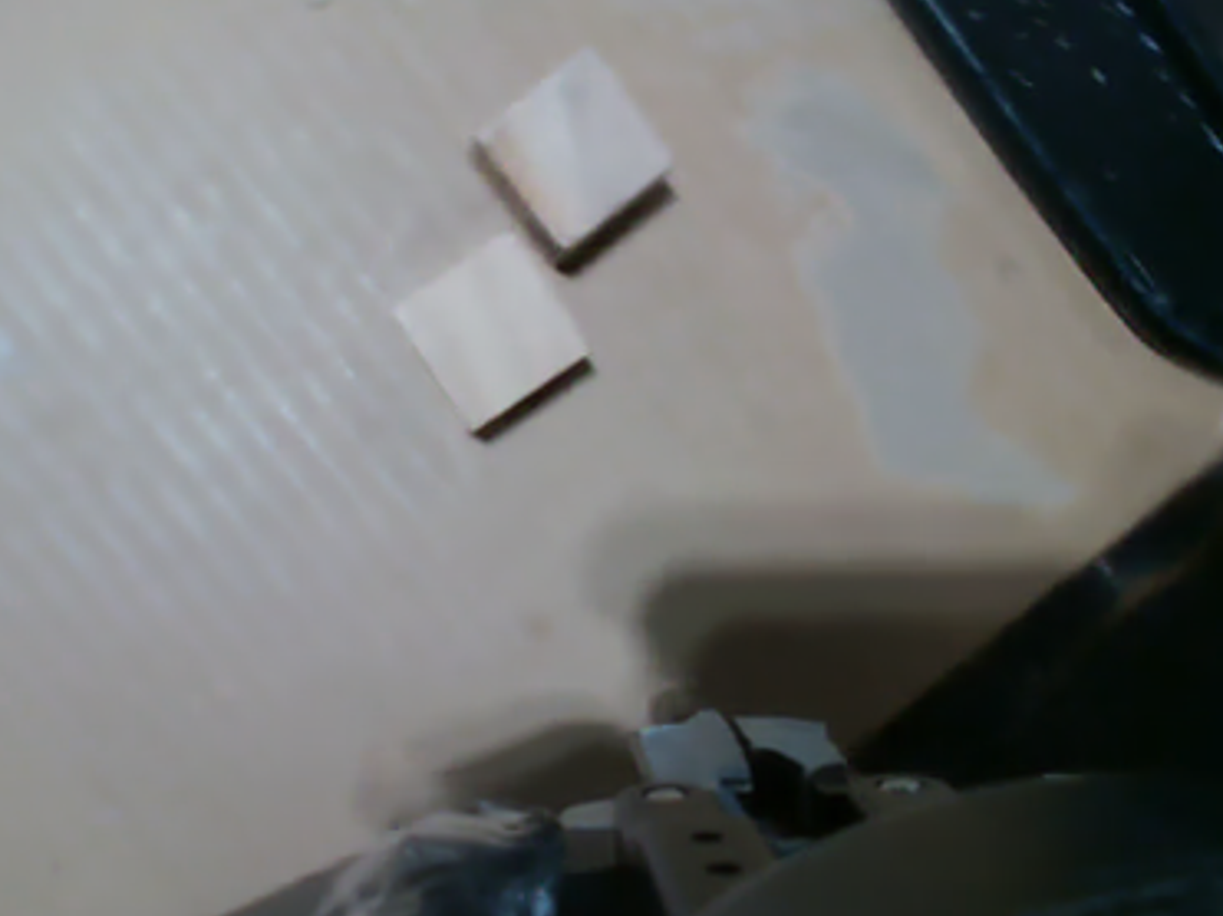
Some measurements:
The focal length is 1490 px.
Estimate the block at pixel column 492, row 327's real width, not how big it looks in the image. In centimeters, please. Close to 2.9 centimeters.
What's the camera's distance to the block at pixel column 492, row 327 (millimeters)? Looks like 299 millimeters.
